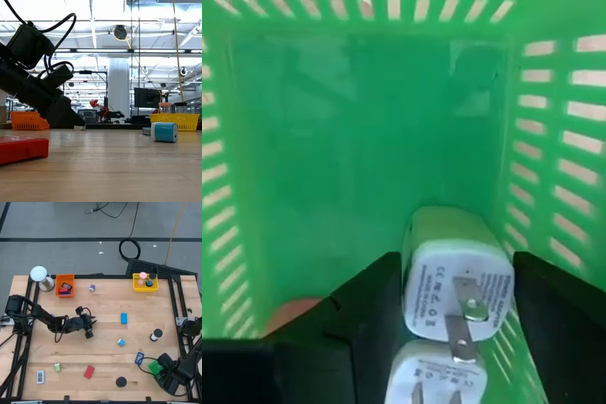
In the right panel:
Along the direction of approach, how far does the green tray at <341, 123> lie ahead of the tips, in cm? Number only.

2.2

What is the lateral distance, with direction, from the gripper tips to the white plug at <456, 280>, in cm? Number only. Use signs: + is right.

-0.2

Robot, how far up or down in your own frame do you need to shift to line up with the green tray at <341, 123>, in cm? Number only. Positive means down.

-3.9

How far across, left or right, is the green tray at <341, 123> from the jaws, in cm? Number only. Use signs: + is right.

-3.6

